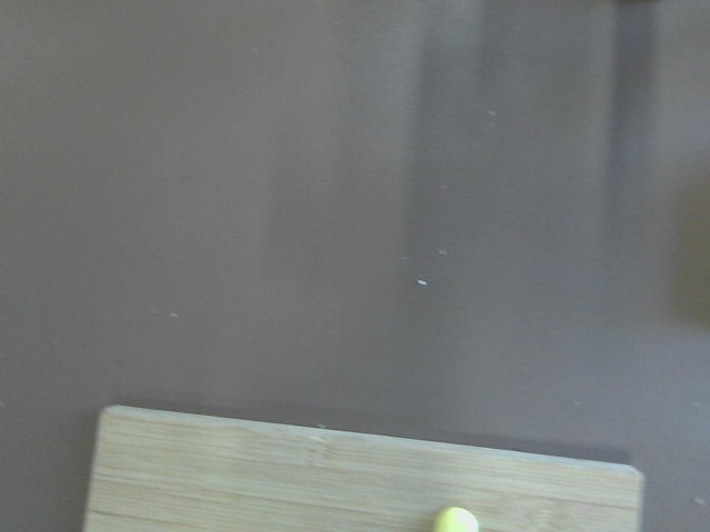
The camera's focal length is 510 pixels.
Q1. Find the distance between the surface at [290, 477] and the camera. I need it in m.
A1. It's about 0.311 meters away.

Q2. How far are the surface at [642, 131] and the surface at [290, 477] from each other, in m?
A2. approx 0.307 meters

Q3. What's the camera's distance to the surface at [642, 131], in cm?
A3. It's roughly 32.2 centimeters from the lens.

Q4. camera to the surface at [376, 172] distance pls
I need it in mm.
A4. About 340 millimeters.

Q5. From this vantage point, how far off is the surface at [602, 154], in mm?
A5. Maybe 324 millimeters.

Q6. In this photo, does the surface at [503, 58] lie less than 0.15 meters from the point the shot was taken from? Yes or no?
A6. No.

